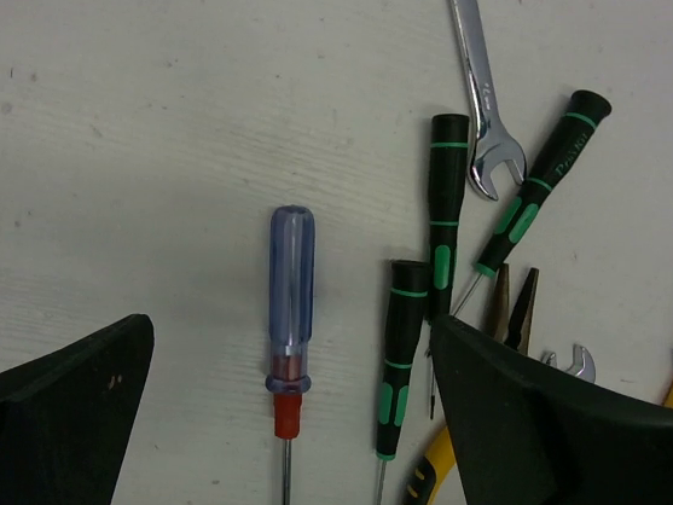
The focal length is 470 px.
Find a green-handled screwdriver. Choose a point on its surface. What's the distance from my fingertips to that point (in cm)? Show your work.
Where the fingertips would meet: at (289, 325), depth ~ 14.9 cm
Green-handled screwdriver: at (587, 109), depth ~ 21.7 cm
Forward = object depth - fingertip depth = 21.7 - 14.9 = 6.8 cm
Right of the fingertips ~ 13.6 cm
Down from the fingertips ~ -9.3 cm
Straight-line distance = sqrt(forward**2 + right**2 + down**2) = sqrt(6.8**2 + 13.6**2 + (-9.3)**2) = 17.8 cm
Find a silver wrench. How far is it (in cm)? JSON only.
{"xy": [493, 145], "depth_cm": 22.1}
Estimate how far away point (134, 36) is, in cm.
18.7
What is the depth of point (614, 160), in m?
0.238
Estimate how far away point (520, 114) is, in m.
0.224
